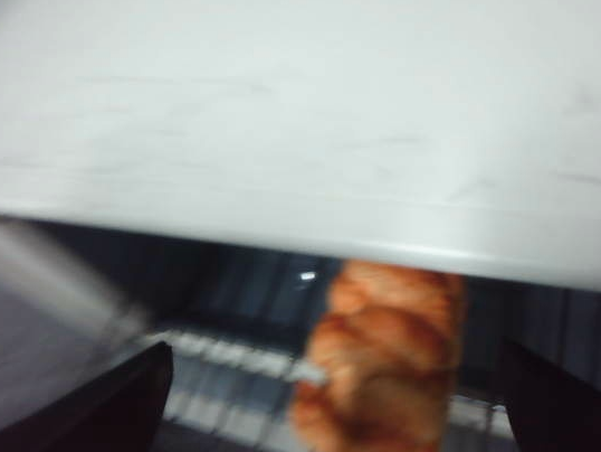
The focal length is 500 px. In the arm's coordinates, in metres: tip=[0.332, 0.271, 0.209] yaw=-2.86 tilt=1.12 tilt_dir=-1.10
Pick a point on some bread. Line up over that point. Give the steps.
Bread: pixel (382, 361)
Where the gripper would land: (404, 440)
Gap right in the picture ≈ -0.003 m
Gap up in the picture ≈ 0.023 m
Picture right, in the arm's axes = (cos(yaw), sin(yaw)) = (cos(-2.86), sin(-2.86)) = (-0.961, -0.278)
Picture up, in the arm's axes = (-sin(yaw), cos(yaw)) = (0.278, -0.961)
Move = gap right × picture right + gap up × picture up = -0.003 × (-0.961, -0.278) + 0.023 × (0.278, -0.961) = (0.009, -0.021) m
Target = tip + move = (0.332, 0.271) + (0.009, -0.021) = (0.341, 0.250) m
Length of the move = √(0.009² + (-0.021)²) = 0.023 m
Lined up before moving (within 0.02 m)? 0.023 ≥ 0.02, so no
